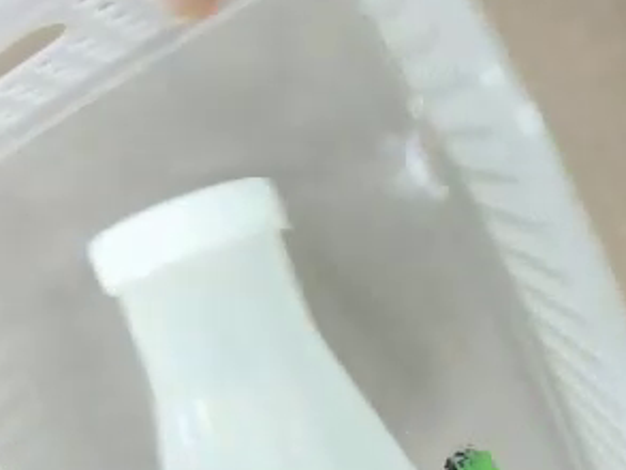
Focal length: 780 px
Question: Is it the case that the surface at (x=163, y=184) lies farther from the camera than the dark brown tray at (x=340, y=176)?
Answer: There isn't a dark brown tray in this view.

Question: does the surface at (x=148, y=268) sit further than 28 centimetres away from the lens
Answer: No

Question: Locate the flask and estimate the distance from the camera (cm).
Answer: (x=233, y=330), 18 centimetres

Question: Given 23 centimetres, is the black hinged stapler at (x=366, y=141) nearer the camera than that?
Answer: I can't tell, because I don't see any black hinged stapler.

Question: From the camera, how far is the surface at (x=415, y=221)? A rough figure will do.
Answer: 23 centimetres

